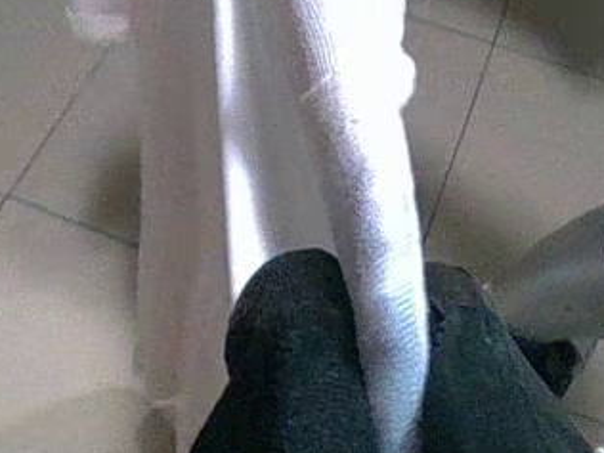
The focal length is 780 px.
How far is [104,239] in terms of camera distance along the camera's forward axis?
1.020m

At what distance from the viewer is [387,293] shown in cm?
7.1

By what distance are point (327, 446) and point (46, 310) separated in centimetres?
96.8

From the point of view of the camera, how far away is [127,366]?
94.5 centimetres

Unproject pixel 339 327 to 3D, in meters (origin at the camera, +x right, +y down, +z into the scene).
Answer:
(0.003, 0.009, 0.070)

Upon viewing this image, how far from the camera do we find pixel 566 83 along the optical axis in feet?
4.010

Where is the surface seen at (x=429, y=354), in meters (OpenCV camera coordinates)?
(0.012, 0.012, 0.071)

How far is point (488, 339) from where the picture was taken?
72 millimetres

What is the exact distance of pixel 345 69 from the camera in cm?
7.6

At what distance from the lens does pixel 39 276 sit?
3.243 feet

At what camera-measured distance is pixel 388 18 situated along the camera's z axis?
3.28 inches

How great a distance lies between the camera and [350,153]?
0.236 feet

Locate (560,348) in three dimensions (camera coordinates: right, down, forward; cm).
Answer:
(19.8, 9.4, 59.3)
